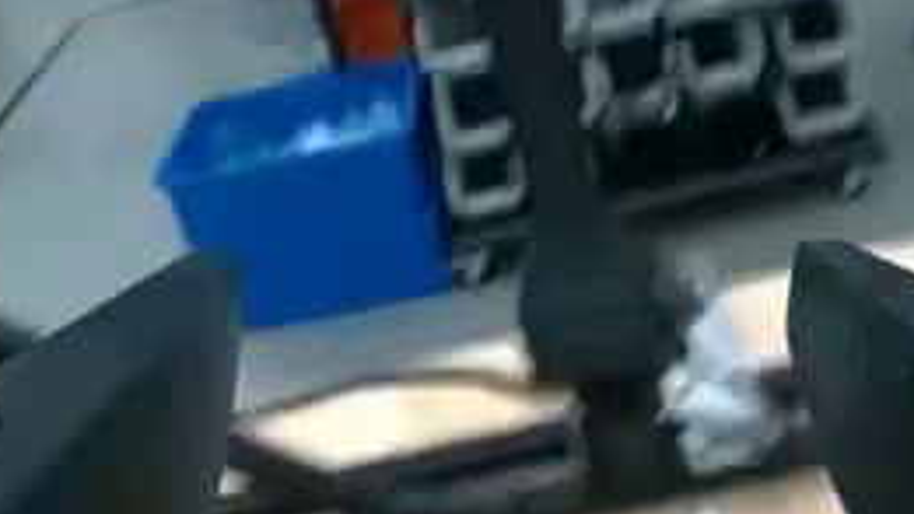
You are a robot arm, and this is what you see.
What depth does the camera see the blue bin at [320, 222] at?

about 231.9 centimetres

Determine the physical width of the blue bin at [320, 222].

about 51.7 centimetres

